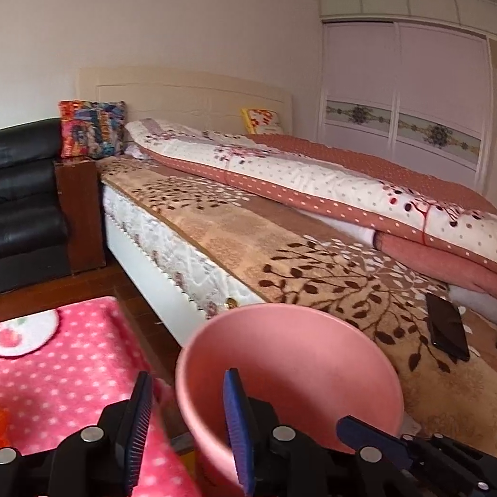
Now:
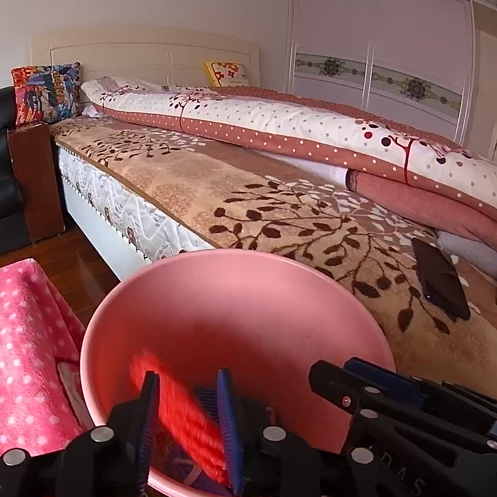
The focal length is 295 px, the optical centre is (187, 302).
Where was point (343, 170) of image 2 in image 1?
[370, 231]
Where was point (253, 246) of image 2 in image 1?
[296, 300]
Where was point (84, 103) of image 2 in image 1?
[127, 142]
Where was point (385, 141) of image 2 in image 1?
[407, 207]
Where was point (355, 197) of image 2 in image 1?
[379, 256]
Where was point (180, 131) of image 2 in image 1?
[224, 183]
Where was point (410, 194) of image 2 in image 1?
[426, 253]
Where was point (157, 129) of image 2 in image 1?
[202, 179]
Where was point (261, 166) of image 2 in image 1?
[300, 225]
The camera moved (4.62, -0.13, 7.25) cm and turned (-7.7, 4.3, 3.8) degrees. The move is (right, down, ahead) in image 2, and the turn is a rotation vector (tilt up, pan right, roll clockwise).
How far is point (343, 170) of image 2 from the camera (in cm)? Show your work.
Same point in image 1: (370, 231)
Lens distortion: too large to triangulate
Estimated depth ≈ 44.5 cm
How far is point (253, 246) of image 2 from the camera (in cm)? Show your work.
Same point in image 1: (296, 300)
Lens distortion: too large to triangulate
Estimated depth ≈ 35.4 cm
